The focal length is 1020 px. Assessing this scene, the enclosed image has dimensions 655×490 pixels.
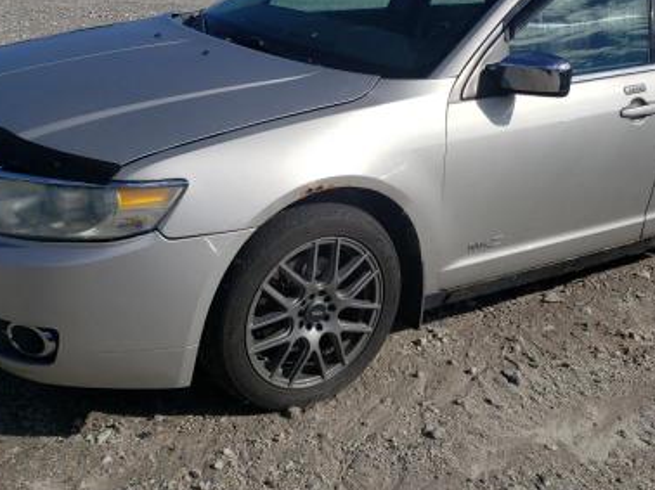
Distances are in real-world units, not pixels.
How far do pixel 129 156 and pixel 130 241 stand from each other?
10.3 inches

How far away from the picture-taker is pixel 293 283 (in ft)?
11.2

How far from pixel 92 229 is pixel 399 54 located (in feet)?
4.79

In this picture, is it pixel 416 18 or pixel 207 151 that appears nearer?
pixel 207 151

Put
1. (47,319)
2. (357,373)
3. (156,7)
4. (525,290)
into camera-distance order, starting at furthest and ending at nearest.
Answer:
1. (156,7)
2. (525,290)
3. (357,373)
4. (47,319)

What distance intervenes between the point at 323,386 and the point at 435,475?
0.53m

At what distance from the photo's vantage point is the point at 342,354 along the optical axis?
3.64 meters

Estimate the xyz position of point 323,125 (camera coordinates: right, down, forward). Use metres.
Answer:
(-0.01, -0.40, 3.40)

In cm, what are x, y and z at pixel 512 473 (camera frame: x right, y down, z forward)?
(61, 75, 338)

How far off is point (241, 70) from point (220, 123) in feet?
1.73

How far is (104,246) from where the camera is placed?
306cm

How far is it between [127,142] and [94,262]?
15.6 inches

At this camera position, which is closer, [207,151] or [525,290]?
[207,151]

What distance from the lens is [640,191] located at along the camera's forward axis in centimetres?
445

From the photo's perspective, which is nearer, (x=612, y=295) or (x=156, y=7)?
(x=612, y=295)

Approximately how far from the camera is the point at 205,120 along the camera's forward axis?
331 centimetres

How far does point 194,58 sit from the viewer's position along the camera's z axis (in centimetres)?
392

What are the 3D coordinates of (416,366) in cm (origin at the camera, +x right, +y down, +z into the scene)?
(35, 48, 405)

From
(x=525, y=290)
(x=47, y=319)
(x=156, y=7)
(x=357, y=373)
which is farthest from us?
(x=156, y=7)

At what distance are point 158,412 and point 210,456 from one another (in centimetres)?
32

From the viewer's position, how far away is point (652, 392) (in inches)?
158

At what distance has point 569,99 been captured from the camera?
405 cm

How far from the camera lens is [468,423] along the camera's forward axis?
3.67 m
